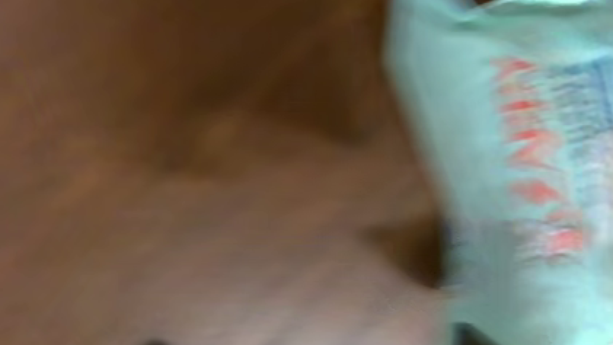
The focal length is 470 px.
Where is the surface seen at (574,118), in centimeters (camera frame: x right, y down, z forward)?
(6.0, -1.2, 10.7)

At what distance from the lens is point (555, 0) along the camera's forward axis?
0.373ft

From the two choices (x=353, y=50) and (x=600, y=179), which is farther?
(x=353, y=50)

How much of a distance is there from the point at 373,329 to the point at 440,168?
5.6 centimetres

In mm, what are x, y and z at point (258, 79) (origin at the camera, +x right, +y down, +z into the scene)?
(-14, -27, 139)

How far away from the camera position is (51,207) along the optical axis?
141 millimetres

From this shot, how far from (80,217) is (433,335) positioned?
11.7 centimetres

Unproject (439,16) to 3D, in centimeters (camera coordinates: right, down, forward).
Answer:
(3.1, -3.6, 11.3)

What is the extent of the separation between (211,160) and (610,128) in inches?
4.06

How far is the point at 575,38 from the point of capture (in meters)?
0.108

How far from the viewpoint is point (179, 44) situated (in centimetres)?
13.7

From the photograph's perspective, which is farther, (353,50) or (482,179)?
(353,50)

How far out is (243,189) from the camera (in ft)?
0.468

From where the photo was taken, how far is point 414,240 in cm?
14.7

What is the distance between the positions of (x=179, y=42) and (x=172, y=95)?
15 millimetres

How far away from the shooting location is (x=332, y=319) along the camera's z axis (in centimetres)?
14.9

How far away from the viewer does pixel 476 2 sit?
139mm

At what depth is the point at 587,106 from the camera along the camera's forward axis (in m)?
0.107

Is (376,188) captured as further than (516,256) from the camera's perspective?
Yes

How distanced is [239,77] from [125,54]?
0.033 meters

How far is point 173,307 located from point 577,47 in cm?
13.0
